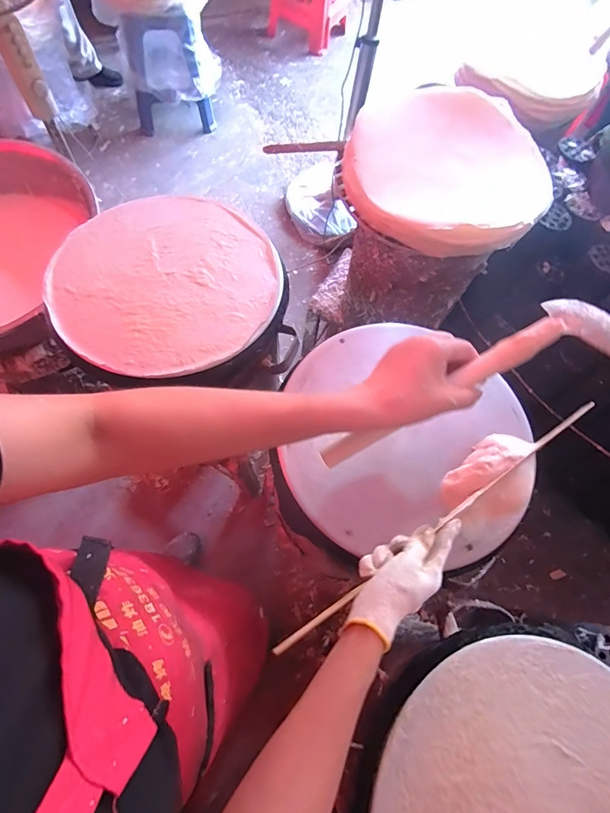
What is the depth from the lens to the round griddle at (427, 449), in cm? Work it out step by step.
Opposite edges: (278, 459), (535, 459)
Real size across the line of sight ~ 38.0 cm
Size in pixels = 535 - 278 = 257 px
Focal length ~ 400 px
Depth = focal length * real size / size in pixels = 400 * 38.0 / 257 = 59.1 cm
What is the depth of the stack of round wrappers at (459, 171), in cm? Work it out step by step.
Opposite edges: (342, 179), (552, 180)
Real size across the line of sight ~ 40.5 cm
Size in pixels = sqrt((552 - 342)**2 + (180 - 179)**2) = 210 px
Depth = focal length * real size / size in pixels = 400 * 40.5 / 210 = 77.1 cm
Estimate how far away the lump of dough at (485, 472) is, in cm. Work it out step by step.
Opposite edges: (444, 503), (524, 440)
Real size across the line of sight ~ 14.1 cm
Size in pixels = sqrt((524 - 444)**2 + (503 - 440)**2) = 102 px
Depth = focal length * real size / size in pixels = 400 * 14.1 / 102 = 55.3 cm
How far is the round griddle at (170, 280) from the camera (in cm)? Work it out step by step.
Opposite edges: (42, 294), (288, 294)
Real size across the line of sight ~ 41.7 cm
Size in pixels = 288 - 42 = 246 px
Depth = focal length * real size / size in pixels = 400 * 41.7 / 246 = 67.8 cm
